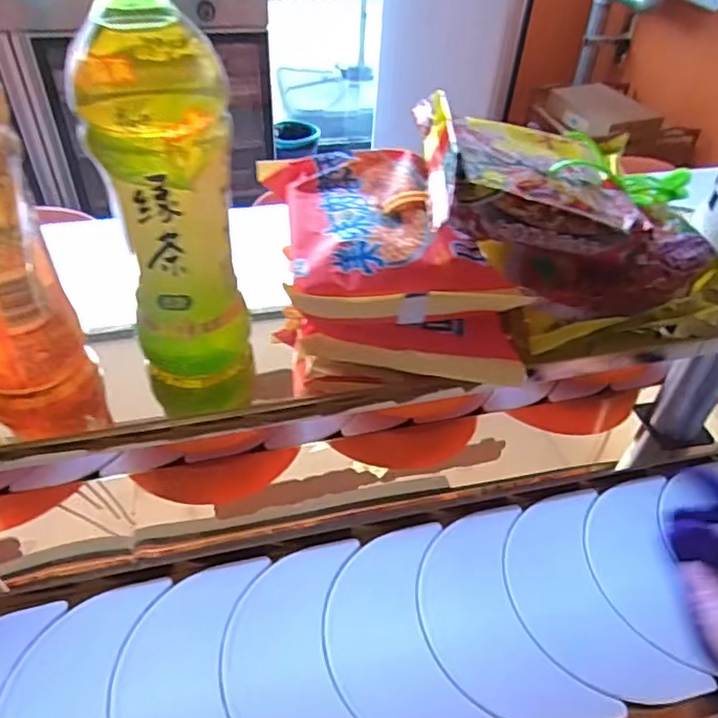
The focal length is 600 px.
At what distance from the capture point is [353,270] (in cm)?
32.3

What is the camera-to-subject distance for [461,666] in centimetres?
44.6

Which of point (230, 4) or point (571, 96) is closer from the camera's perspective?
point (230, 4)

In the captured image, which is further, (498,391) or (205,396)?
(498,391)

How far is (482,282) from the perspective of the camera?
1.072ft

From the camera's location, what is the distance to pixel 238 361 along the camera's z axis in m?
0.363

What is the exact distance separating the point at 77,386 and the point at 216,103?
0.624 ft

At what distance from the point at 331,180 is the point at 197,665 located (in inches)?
13.81

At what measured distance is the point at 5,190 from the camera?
0.276m

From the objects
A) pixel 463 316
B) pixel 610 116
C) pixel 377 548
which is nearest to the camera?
pixel 463 316

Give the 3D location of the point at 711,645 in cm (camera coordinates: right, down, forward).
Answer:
(25.7, 20.9, 44.1)

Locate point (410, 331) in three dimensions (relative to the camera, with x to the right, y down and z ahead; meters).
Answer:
(0.030, -0.016, 0.352)

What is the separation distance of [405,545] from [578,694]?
163 mm

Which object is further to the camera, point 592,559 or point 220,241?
point 592,559

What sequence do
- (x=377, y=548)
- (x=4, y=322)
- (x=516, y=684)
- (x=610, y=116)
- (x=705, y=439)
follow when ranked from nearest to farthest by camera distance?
1. (x=4, y=322)
2. (x=516, y=684)
3. (x=377, y=548)
4. (x=705, y=439)
5. (x=610, y=116)

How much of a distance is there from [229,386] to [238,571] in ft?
0.641

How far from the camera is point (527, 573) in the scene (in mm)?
499

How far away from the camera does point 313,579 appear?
48.4 cm

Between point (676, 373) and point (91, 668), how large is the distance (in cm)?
55.1

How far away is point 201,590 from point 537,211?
37.3cm

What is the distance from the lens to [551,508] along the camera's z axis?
0.544 metres

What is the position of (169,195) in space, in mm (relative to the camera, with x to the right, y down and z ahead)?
(-87, -75, 276)

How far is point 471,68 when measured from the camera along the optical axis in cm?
233.6
